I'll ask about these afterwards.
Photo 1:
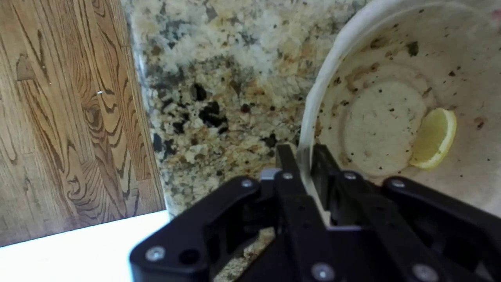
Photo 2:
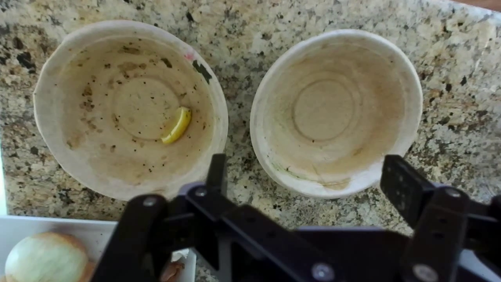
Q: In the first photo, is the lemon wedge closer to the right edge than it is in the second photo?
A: Yes
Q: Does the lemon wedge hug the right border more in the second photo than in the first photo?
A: No
